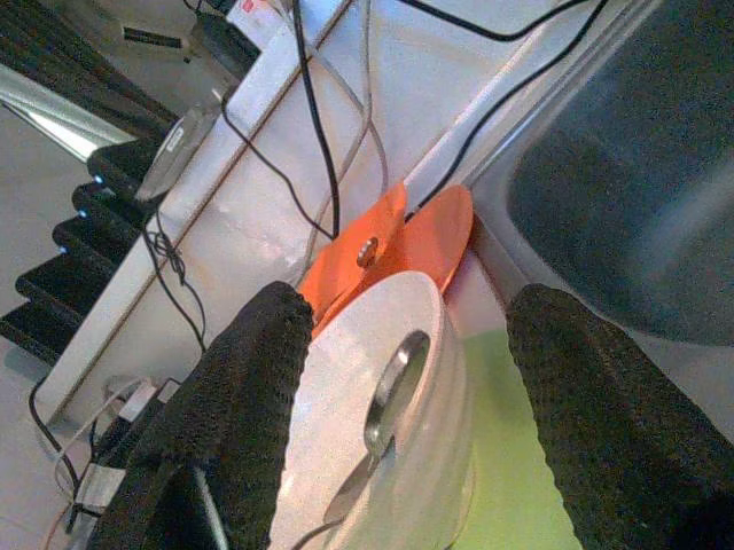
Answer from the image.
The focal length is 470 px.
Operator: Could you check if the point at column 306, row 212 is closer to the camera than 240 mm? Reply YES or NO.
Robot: NO
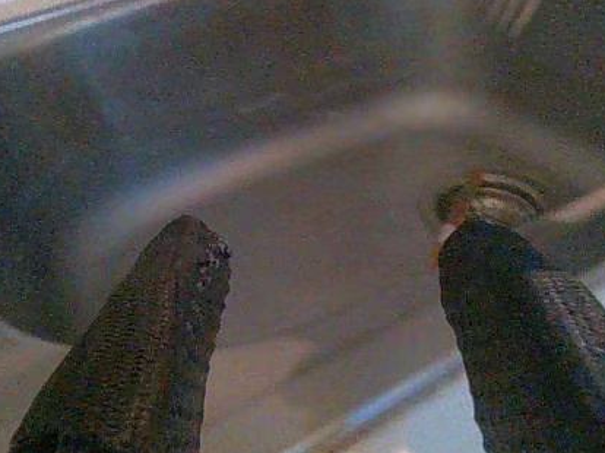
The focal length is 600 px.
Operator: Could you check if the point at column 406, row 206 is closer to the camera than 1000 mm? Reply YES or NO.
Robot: YES
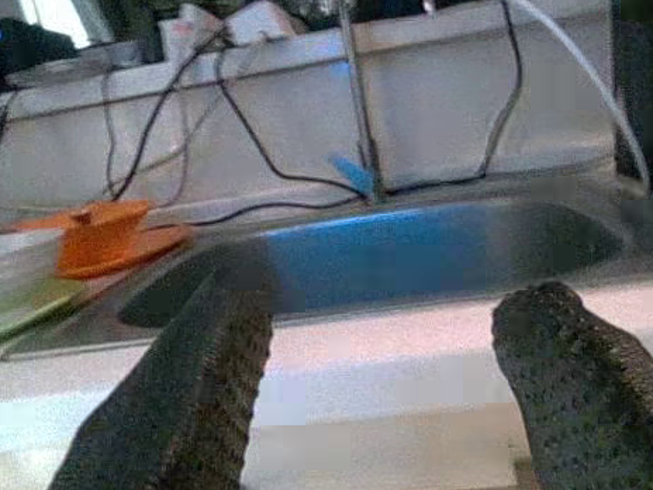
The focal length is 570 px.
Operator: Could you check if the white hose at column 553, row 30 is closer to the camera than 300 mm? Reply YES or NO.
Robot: NO
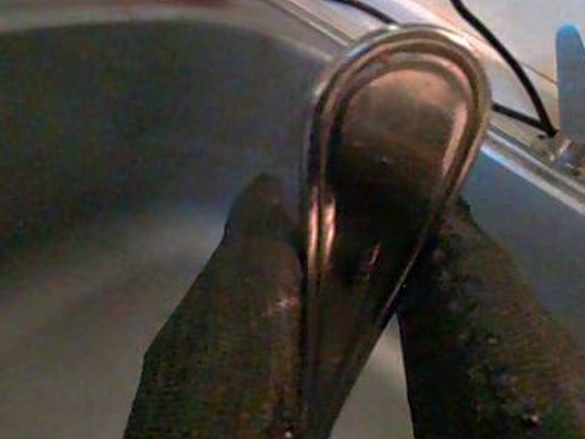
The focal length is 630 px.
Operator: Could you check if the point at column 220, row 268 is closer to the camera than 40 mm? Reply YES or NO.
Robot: NO
